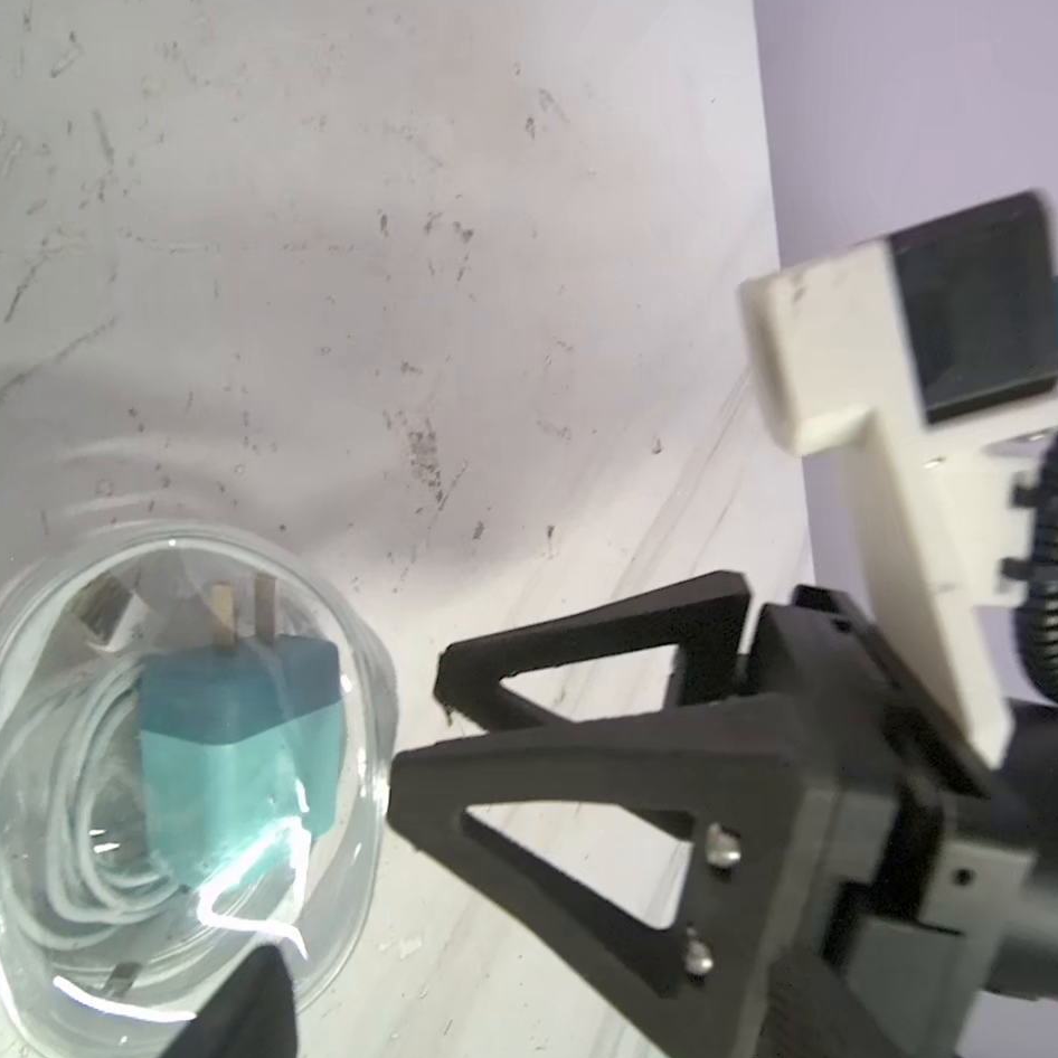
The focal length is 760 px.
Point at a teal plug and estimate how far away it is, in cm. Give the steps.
Position in the image: (237, 702)
Edge pixels: (140, 739), (343, 724)
Apparent size = sqrt((343 - 140)^2 + (739 - 724)^2) = 204 px
True size: about 4.5 cm
Distance from the camera = focal length * true size / apparent size = 760 * 4.5 / 204 = 16.8 cm
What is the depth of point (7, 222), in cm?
16.4
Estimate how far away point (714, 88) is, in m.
0.432
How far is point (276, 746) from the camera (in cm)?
17.0
